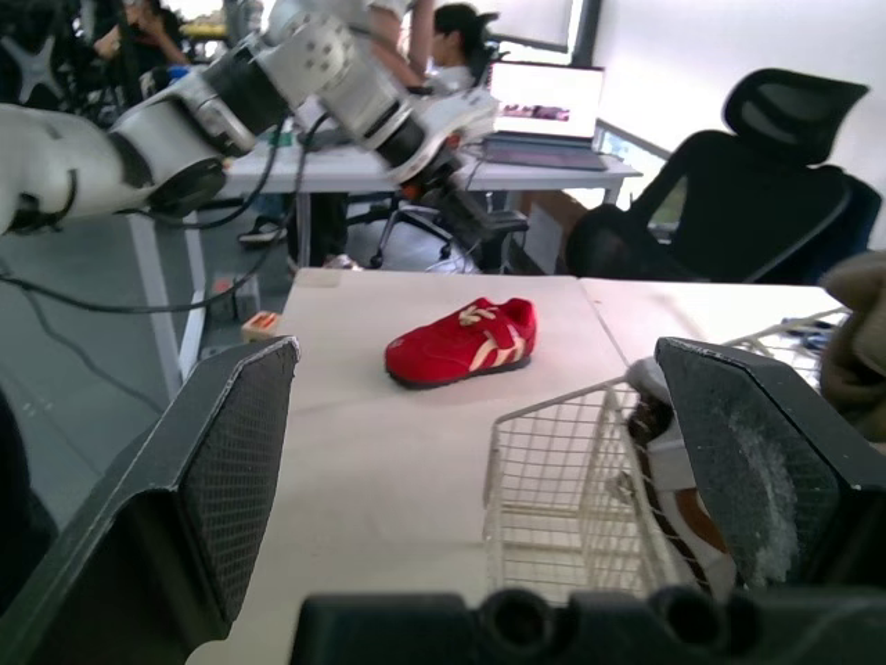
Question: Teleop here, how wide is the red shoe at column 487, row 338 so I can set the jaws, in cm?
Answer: 6.8 centimetres

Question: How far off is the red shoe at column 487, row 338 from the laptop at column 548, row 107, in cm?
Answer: 122.2 centimetres

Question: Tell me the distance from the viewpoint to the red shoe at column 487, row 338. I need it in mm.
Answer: 538 millimetres

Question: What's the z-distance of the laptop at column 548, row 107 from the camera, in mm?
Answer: 1543 millimetres

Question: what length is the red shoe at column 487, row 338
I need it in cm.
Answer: 15.7 centimetres

